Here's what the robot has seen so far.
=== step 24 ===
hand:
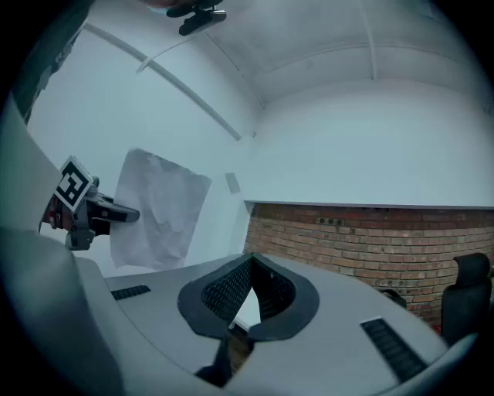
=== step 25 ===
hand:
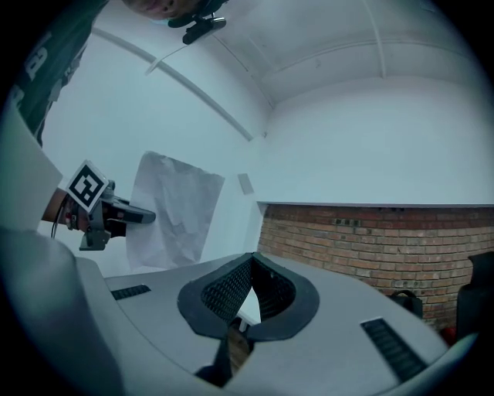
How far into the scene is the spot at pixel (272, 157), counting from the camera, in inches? 48.8
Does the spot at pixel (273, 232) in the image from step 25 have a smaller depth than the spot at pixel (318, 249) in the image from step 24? No
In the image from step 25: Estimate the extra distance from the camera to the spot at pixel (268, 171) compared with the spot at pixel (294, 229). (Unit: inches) 8.7
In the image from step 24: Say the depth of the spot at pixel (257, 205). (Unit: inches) 49.9
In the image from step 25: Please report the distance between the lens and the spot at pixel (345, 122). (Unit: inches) 30.9
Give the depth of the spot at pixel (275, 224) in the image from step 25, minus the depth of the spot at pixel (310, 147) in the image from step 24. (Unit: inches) 7.8
